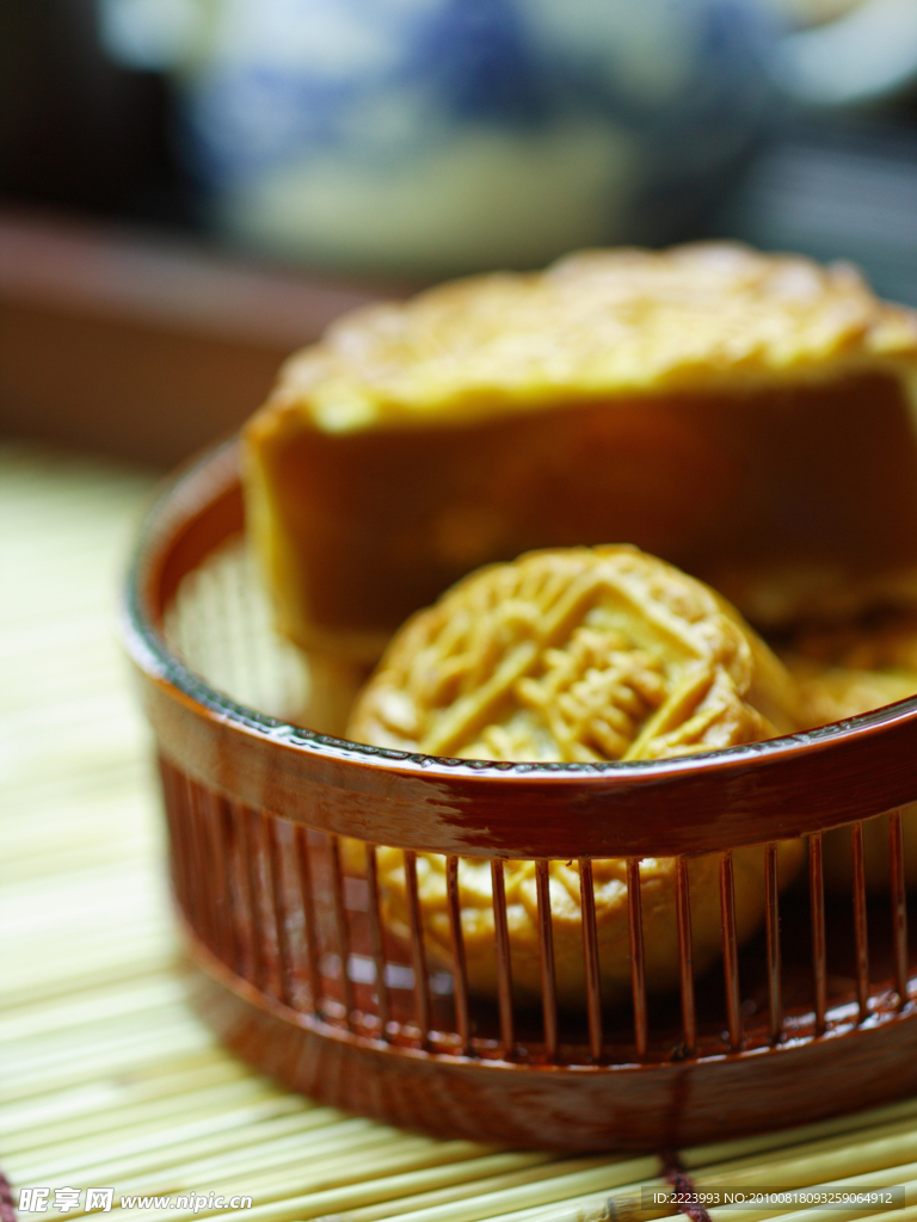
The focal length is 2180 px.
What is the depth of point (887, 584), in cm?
28.2
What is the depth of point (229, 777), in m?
0.236
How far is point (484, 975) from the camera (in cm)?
23.4
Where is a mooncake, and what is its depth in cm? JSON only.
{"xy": [578, 704], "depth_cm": 23.5}
